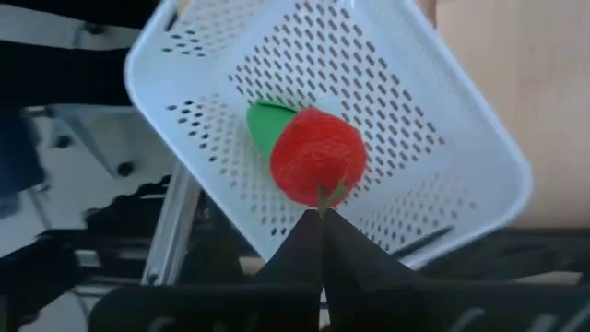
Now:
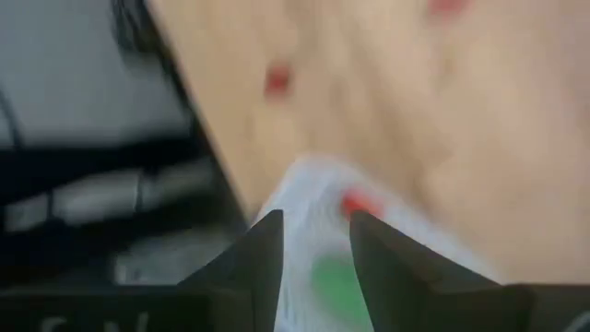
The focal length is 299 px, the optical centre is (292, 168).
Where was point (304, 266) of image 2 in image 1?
[243, 110]
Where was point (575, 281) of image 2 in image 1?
[564, 190]
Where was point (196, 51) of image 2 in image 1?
out of view
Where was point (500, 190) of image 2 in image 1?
[536, 52]
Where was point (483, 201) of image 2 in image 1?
[507, 65]
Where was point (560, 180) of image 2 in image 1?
out of view
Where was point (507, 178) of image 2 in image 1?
[556, 35]
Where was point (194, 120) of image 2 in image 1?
out of view
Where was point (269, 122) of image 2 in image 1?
out of view
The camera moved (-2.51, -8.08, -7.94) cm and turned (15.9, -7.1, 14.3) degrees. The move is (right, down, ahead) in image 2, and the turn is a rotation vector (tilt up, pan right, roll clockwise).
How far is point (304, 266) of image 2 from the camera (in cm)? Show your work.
Same point in image 1: (243, 110)
Lens distortion: small
Corrected for the turn = (243, 110) rotated by (-15.9, 7.1, -14.3) degrees = (278, 202)
Parallax in y = 202 − 266 = -64 px
Pixels from centre = 202 − 168 = 34 px
Depth = (focal length × move down − pixels from centre × move ahead) / parallax = (299 × (-8.08) − 34 × (-7.94)) / (-64) = (-2415.92 − (-269.96)) / (-64) = -2145.96 / (-64) = 33.5 cm
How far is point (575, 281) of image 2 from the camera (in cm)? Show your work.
Same point in image 1: (564, 190)
Lens distortion: small
Corrected for the turn = (564, 190) rotated by (-15.9, 7.1, -14.3) degrees = (658, 198)
Parallax in x = 658 − 575 = 83 px
Pixels from centre = 658 − 292 = 366 px
Depth = (focal length × move right − pixels from centre × move ahead) / parallax = (299 × (-2.51) − 366 × (-7.94)) / 83 = (-750.49 − (-2906.04)) / 83 = 2155.55 / 83 = 26.0 cm
